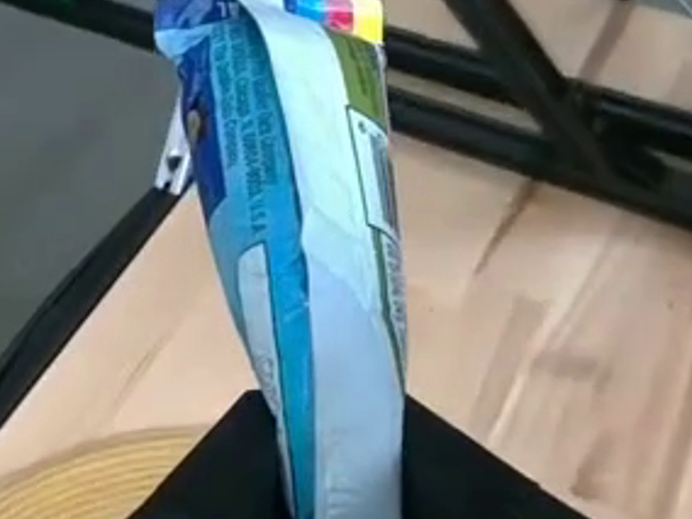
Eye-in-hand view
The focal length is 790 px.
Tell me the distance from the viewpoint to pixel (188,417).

approx. 41.8 cm

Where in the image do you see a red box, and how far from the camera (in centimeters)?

I don't see a red box.

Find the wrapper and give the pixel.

(291,210)

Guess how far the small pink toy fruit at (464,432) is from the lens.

I can't answer that: there isn't a small pink toy fruit in the photo.

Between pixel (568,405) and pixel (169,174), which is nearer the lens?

pixel (568,405)

